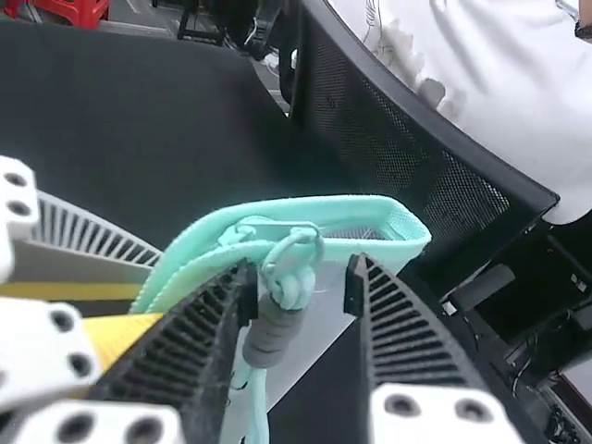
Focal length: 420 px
Need depth of the spot at pixel column 22, row 374 from the camera. 3.0 inches.
Which sits closer to the camera, the spot at pixel column 326, row 374 or the spot at pixel column 438, row 183, in this frame? The spot at pixel column 326, row 374.
What's the distance from my viewpoint to the spot at pixel column 186, row 171? 18.1 inches.
If I'm looking through this camera, how far away is the spot at pixel column 450, row 156? 18.9 inches.
Answer this for the image: the spot at pixel column 38, row 129 closer to the camera than the spot at pixel column 502, row 334? Yes.
how far between the spot at pixel column 38, row 129 and the spot at pixel column 326, row 374 14.1 inches.
Checking: how far is the spot at pixel column 502, row 334 from the spot at pixel column 22, row 374? 74.8 inches.
